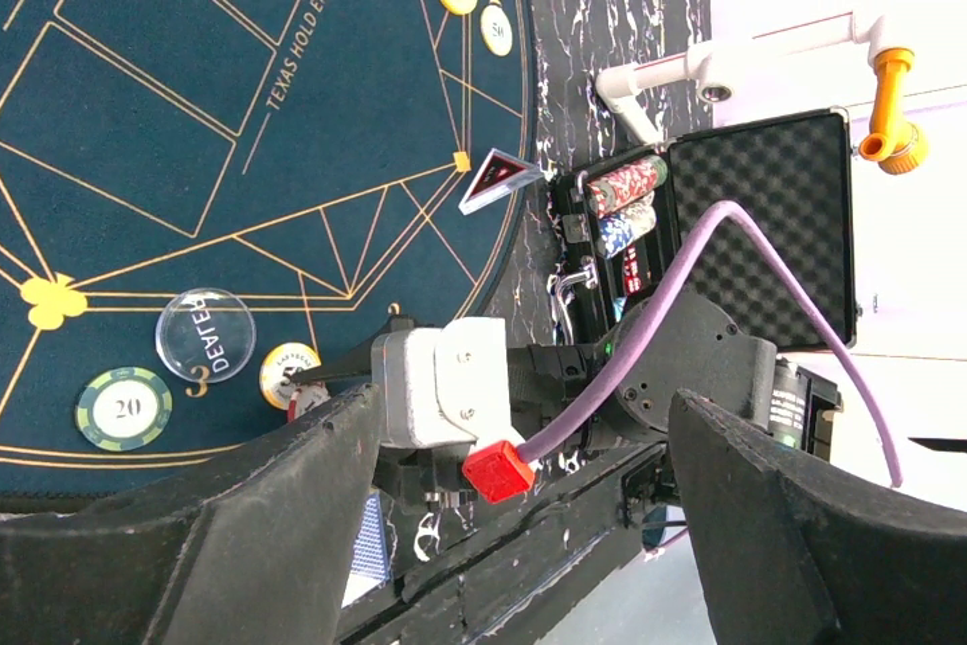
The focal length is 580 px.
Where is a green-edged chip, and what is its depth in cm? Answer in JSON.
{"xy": [124, 409], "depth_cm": 27.5}
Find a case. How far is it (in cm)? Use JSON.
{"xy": [772, 164], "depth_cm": 69.1}
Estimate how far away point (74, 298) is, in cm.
26.0
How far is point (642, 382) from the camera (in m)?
0.22
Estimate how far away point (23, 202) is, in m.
0.24
